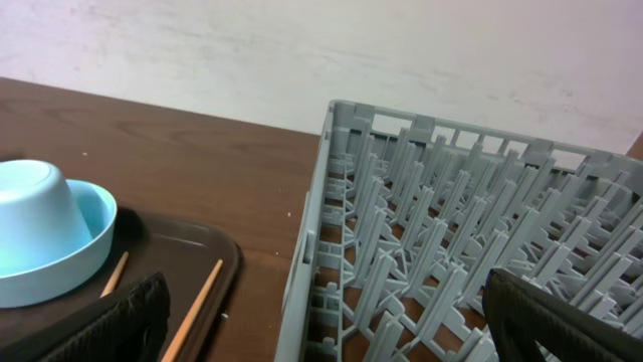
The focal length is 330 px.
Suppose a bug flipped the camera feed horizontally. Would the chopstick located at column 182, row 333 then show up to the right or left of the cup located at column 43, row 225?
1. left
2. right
1. left
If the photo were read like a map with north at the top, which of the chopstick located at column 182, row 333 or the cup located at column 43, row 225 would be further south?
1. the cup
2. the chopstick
2. the chopstick
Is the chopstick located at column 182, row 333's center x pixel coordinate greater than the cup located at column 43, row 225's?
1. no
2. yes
2. yes
